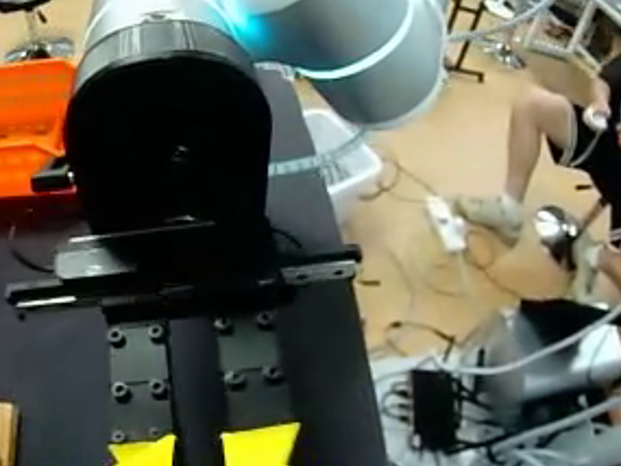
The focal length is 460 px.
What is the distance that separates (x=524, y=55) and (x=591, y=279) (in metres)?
2.11

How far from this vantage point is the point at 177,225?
0.17 meters

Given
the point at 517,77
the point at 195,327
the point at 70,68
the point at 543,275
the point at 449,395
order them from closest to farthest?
1. the point at 195,327
2. the point at 70,68
3. the point at 449,395
4. the point at 543,275
5. the point at 517,77

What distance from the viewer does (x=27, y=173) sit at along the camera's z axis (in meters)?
0.40

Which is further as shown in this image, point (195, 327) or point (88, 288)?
point (195, 327)

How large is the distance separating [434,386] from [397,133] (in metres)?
1.16

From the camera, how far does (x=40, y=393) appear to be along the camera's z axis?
313mm

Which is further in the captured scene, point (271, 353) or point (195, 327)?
point (195, 327)

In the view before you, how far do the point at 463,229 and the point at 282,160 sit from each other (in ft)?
4.04

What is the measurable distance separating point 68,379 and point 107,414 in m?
0.05

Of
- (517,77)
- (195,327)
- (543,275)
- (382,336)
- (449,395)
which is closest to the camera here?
(195,327)

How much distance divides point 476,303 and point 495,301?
9.2 cm

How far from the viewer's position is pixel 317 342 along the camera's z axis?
405 millimetres

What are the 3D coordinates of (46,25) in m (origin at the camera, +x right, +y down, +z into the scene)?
(-1.363, -1.192, 2.057)

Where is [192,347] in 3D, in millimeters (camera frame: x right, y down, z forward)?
(-98, 97, 374)

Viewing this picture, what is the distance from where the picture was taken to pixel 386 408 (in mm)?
1058

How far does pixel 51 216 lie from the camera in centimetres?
42.1

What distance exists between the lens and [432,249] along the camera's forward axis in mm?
1563

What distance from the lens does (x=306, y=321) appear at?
41.6 centimetres

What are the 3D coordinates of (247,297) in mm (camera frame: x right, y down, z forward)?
(-24, 25, 175)

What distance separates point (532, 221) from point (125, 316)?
6.456 ft

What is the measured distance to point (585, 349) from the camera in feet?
3.25

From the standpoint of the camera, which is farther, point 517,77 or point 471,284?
point 517,77
